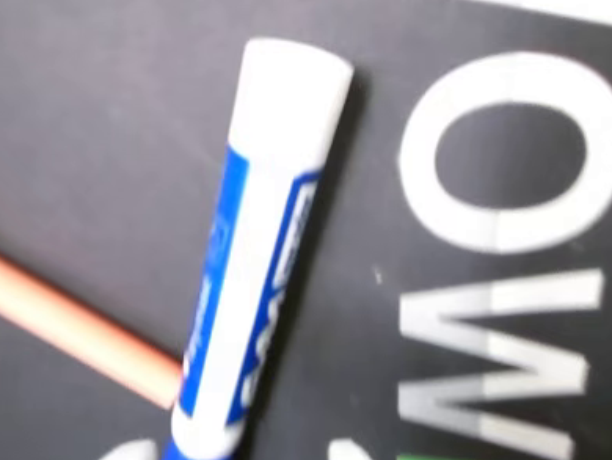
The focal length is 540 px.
How far does the camera sit from the spot at (314, 402)? Answer in a sentence.

Measured from the camera, the spot at (314, 402) is 13.4 centimeters away.

Need depth of the spot at (261, 118) from the camera. Answer in a sentence.

The camera sees the spot at (261, 118) at a depth of 8.7 centimeters.

I want to know how far the spot at (488, 200) is from the camera. Answer in a sentence.

Looking through the camera, the spot at (488, 200) is about 10.5 centimeters away.

Which is farther away in this picture, the spot at (466, 410) or the spot at (603, 179)? Answer in a sentence.

For the spot at (466, 410) versus the spot at (603, 179), the deeper object is the spot at (466, 410).

How far is the spot at (524, 134) from where the picture was taken? Answer in a sentence.

In this image, the depth of the spot at (524, 134) is roughly 9.9 centimeters.

What is the depth value of the spot at (3, 352)? Answer in a sentence.

Judging by eye, the spot at (3, 352) is 14.3 centimeters from the camera.

